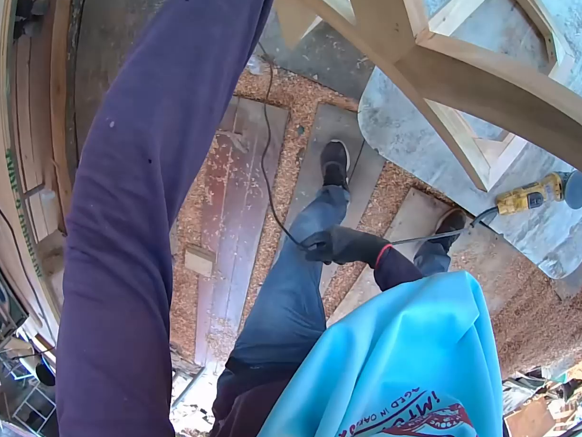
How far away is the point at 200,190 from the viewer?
4.211ft

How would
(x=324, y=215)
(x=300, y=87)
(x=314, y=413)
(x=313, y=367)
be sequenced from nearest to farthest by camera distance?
(x=314, y=413), (x=313, y=367), (x=324, y=215), (x=300, y=87)

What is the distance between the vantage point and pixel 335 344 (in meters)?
0.189

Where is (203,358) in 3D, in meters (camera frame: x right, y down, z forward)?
(-0.683, 1.144, 2.107)

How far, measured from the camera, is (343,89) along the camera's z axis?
0.957 meters

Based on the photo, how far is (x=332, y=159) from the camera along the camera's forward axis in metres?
1.068

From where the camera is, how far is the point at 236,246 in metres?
1.398

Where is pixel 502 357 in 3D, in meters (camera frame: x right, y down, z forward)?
(1.336, 0.848, 1.295)

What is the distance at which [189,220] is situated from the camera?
54.77 inches

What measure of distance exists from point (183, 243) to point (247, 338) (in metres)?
1.016

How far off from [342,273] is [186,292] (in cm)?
98.9

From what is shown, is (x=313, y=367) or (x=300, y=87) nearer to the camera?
(x=313, y=367)

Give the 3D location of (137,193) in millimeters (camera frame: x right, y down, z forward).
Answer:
(-85, -14, 147)

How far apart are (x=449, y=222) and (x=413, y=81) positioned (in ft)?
2.692

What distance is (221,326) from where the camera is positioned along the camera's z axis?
1796 millimetres

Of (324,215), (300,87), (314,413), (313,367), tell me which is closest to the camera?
(314,413)

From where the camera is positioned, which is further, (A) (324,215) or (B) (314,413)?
(A) (324,215)

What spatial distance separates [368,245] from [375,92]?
1.145 ft

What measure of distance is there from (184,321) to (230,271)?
0.712 meters

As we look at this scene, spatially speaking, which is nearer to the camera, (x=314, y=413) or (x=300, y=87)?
(x=314, y=413)

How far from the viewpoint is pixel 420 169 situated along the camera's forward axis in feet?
2.140

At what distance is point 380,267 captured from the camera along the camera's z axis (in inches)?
18.96

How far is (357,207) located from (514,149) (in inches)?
29.96
